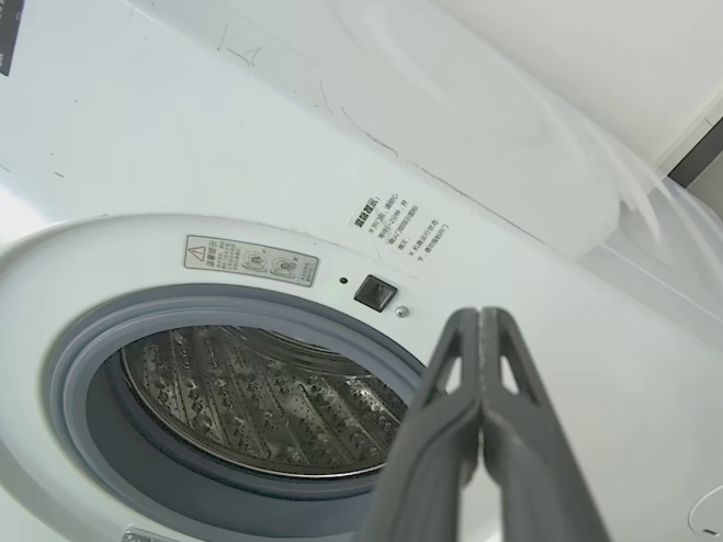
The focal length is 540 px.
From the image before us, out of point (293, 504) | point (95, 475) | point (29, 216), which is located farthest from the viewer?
point (293, 504)

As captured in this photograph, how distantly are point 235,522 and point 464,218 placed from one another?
43.6 cm

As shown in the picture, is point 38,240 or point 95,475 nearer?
point 38,240

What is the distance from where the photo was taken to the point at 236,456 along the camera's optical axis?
2.100 feet

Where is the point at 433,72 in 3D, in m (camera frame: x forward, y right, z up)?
(0.449, 0.060, 0.163)

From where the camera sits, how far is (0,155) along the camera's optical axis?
1.071ft

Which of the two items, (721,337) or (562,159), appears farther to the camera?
(562,159)

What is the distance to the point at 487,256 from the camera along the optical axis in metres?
0.310

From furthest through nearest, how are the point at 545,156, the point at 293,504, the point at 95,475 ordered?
the point at 293,504 > the point at 95,475 > the point at 545,156

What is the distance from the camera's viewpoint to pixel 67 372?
0.451 meters

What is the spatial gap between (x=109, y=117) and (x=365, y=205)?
133 mm

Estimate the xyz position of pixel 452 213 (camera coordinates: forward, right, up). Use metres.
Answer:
(0.298, 0.050, 0.032)

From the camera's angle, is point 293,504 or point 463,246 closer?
point 463,246

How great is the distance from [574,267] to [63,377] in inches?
15.26

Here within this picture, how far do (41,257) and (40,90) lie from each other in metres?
0.121

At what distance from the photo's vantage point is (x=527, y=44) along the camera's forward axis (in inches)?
31.68

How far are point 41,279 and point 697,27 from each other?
860mm

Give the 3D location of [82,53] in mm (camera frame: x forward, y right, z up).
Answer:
(285, -129, 102)

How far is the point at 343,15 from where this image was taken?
0.425m

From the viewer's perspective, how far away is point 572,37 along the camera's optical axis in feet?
2.573

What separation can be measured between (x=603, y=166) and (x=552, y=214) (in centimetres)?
28.1

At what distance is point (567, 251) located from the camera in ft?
1.023

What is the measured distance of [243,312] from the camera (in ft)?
1.270
